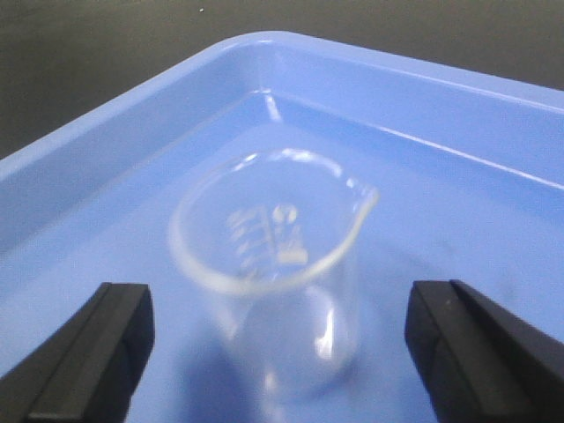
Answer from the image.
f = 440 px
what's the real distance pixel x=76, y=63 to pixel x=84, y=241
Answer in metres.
about 0.219 meters
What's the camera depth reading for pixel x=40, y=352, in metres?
about 0.080 meters
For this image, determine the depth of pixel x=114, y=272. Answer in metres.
about 0.185 meters
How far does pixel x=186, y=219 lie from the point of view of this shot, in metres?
about 0.205 meters
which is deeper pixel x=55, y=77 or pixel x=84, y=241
pixel x=55, y=77
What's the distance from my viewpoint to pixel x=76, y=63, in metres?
about 0.358 meters
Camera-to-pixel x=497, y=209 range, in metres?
about 0.186 meters
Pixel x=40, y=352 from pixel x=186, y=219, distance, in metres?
about 0.126 meters
